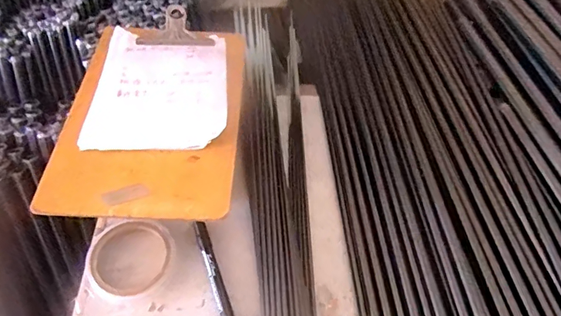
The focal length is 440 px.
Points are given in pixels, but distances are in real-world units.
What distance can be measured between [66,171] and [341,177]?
33.3 centimetres

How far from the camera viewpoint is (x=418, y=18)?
771 millimetres

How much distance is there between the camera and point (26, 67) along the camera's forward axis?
2.364 feet

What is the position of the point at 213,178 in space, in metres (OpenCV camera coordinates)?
(-0.069, 0.021, 0.449)

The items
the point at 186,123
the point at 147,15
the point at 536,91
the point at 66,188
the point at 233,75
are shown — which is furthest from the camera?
the point at 147,15

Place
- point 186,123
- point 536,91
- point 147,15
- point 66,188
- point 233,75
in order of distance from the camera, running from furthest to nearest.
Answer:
point 147,15 > point 536,91 > point 233,75 > point 186,123 > point 66,188

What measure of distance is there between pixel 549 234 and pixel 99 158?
0.53 metres

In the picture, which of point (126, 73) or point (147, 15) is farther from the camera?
point (147, 15)

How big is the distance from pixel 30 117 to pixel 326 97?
0.48 m

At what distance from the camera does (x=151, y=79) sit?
525 mm

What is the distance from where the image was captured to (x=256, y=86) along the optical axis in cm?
61.2

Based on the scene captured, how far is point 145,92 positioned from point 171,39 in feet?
0.33

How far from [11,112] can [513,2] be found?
0.84 meters

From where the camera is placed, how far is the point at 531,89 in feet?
2.14

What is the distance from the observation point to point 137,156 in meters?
0.47

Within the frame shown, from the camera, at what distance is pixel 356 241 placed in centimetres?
53.7

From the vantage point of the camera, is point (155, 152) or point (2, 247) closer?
point (155, 152)

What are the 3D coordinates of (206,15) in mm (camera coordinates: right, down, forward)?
(-141, -272, 833)

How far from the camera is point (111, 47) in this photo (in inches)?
21.88

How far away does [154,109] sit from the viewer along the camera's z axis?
50.2 cm

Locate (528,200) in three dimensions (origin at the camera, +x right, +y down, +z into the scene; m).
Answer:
(0.313, 0.053, 0.554)

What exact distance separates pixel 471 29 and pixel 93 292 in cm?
68.7

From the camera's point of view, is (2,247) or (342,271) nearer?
(342,271)
